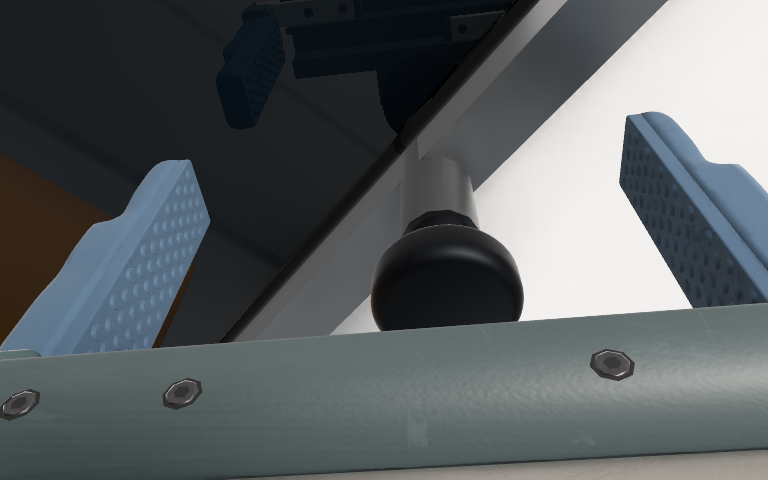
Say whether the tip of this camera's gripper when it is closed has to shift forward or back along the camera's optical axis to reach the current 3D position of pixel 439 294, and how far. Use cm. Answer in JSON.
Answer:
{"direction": "back", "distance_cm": 2.4}

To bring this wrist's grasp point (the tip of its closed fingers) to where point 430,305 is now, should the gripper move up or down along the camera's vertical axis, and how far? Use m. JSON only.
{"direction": "down", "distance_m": 0.033}

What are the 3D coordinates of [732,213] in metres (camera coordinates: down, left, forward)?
(-0.005, -0.063, 0.112)

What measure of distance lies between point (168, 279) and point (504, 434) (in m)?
0.099

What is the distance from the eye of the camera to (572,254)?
234 mm

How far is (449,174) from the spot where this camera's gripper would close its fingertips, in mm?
18

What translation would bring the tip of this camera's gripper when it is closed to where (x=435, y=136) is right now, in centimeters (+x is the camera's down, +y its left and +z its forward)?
(-1.3, -1.0, 2.2)

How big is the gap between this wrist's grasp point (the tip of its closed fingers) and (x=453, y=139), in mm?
26

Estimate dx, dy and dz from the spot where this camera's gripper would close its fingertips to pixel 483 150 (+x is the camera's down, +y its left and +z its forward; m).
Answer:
(-0.008, -0.024, 0.020)

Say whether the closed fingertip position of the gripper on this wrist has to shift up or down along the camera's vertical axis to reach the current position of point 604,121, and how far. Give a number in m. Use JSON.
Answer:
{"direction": "up", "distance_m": 0.021}

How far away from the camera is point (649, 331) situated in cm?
7.3

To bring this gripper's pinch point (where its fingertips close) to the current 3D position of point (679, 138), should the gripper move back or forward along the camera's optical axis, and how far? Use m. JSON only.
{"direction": "back", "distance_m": 0.025}

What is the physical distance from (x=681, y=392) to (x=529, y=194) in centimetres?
15.8

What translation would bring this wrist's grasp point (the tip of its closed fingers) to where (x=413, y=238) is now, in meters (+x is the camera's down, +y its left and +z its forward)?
(0.018, -0.001, -0.024)

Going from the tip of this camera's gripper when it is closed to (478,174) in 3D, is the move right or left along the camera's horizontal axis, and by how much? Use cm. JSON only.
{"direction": "right", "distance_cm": 2.3}

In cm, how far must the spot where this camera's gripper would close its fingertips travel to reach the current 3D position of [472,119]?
2.9

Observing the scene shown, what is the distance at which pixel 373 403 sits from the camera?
6.9 centimetres

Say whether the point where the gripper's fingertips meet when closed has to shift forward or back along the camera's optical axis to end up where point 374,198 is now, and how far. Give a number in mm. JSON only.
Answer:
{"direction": "forward", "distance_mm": 38}

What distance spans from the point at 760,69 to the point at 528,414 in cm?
17.8

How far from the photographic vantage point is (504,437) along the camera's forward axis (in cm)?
6.4
